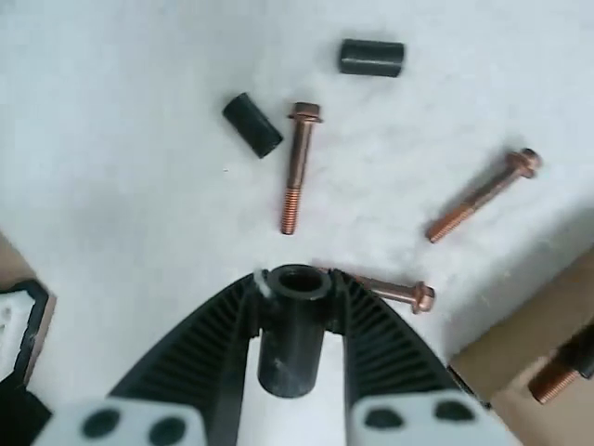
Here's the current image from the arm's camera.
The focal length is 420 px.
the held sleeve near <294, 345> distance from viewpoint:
12.2 cm.
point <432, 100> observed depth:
25.0 cm.
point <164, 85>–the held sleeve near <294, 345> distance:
18.0 cm.
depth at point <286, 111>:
24.6 cm.
